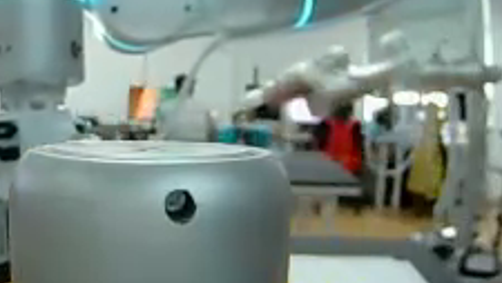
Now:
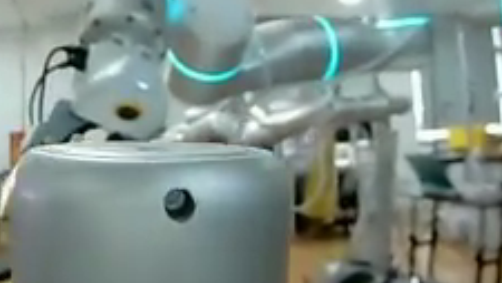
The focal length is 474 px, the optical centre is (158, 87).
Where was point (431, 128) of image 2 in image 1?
out of view
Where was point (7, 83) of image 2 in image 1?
hidden
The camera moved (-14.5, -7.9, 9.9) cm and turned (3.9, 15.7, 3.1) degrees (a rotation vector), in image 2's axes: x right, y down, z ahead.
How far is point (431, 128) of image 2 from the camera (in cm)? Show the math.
In image 1: out of view, so can't triangulate
Estimated depth ≈ 456.7 cm
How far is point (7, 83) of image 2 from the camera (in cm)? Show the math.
In image 1: hidden, so can't triangulate
Estimated depth ≈ 462.2 cm
